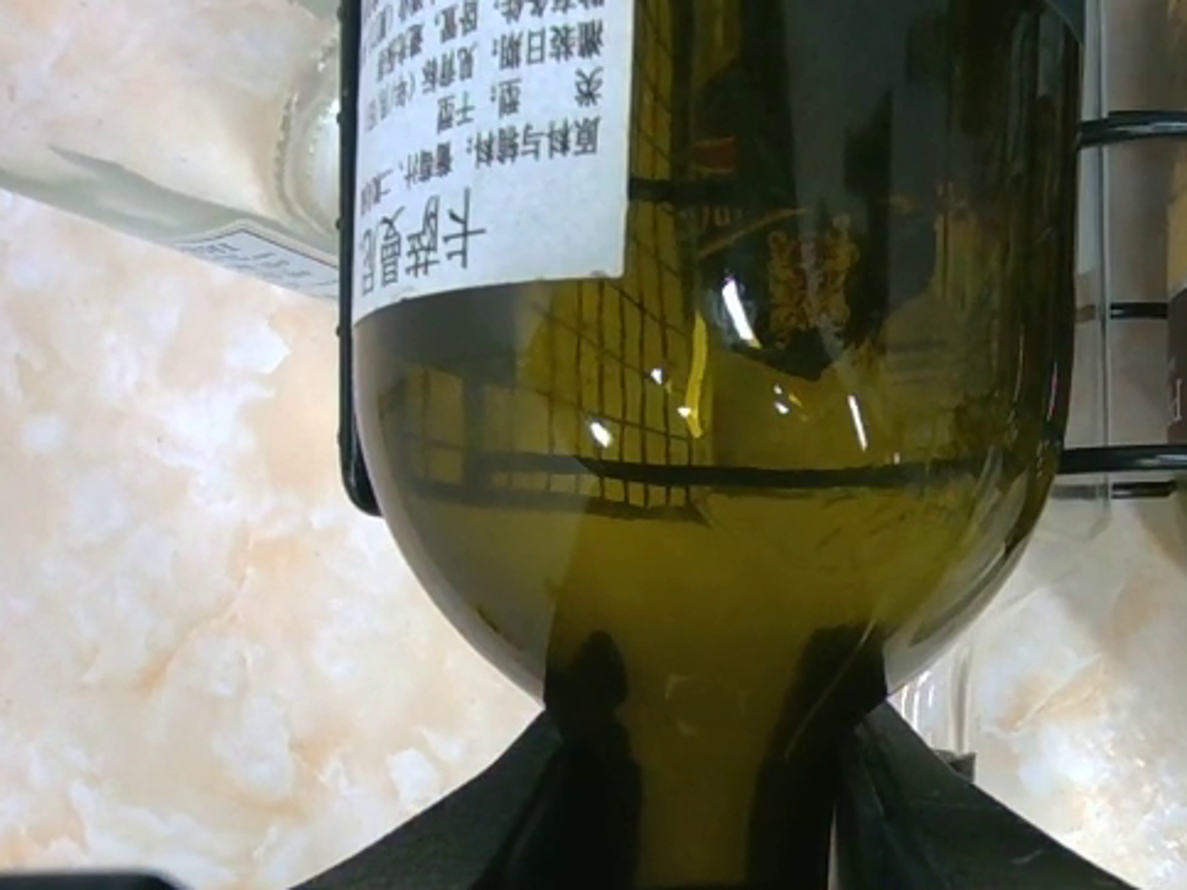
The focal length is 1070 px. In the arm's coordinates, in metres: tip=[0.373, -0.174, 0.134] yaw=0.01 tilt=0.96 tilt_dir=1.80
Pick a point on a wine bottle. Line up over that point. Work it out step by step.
Wine bottle: at (713, 227)
Where the gripper would land: (857, 671)
Gap right in the picture ≈ 0.019 m (as if seen from straight overhead; perspective puts the point's pixel left of the landing spot)
Gap up in the picture ≈ 0.042 m
Picture right, in the arm's axes = (cos(yaw), sin(yaw)) = (cos(0.01), sin(0.01)) = (1.000, 0.010)
Picture up, in the arm's axes = (-sin(yaw), cos(yaw)) = (-0.010, 1.000)
Move = gap right × picture right + gap up × picture up = 0.019 × (1.000, 0.010) + 0.042 × (-0.010, 1.000) = (0.019, 0.042) m
New position = tip + move = (0.373, -0.174) + (0.019, 0.042) = (0.392, -0.132) m
Distance to move = √(0.019² + 0.042²) = 0.046 m
Lined up to begin with (within 0.02 m)? 0.046 ≥ 0.02, so no
